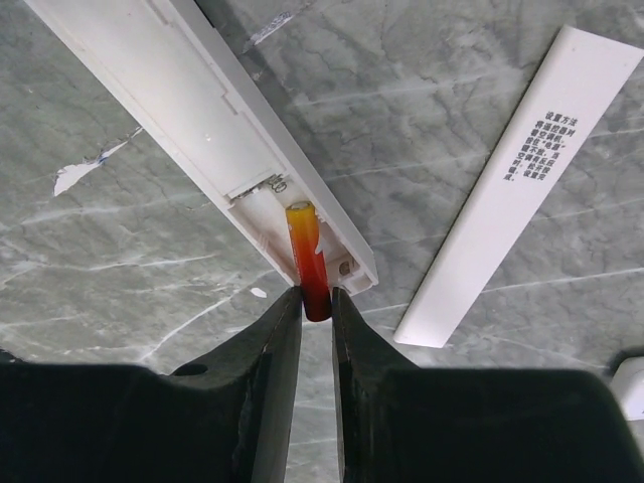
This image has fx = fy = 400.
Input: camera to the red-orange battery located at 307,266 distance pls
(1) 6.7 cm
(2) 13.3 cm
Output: 2
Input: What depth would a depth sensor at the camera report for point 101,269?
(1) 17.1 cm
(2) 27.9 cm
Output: 1
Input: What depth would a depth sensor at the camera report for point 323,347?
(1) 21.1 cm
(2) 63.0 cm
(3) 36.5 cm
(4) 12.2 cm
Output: 1
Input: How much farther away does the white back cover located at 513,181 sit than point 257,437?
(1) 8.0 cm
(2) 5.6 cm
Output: 1
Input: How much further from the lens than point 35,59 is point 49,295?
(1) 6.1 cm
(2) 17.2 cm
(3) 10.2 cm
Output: 1
